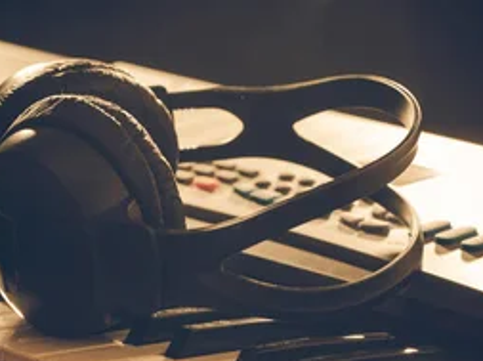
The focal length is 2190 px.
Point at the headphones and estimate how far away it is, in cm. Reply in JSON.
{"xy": [128, 209], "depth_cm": 91.6}
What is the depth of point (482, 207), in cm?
102.0
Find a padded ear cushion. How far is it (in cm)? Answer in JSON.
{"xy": [67, 84], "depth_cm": 96.3}
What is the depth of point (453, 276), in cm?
94.6
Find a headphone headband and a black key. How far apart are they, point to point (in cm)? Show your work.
Headphone headband: pixel (302, 207), depth ≈ 88.5 cm
Black key: pixel (239, 335), depth ≈ 95.0 cm
Difference across the image ≈ 5.9 cm
Depth difference = 95.0 - 88.5 = 6.5 cm
Distance = √(difference across the image² + depth difference²) = √(5.9² + 6.5²) = 8.8 cm
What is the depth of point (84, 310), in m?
0.928
